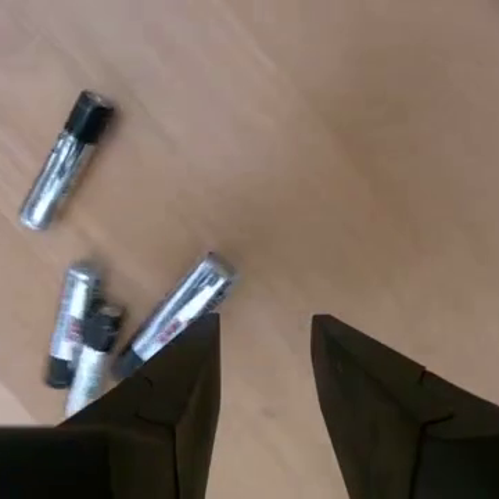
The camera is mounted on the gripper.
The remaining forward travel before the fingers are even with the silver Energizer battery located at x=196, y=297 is 2.0 centimetres.
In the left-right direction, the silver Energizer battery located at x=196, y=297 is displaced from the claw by 2.1 centimetres left.
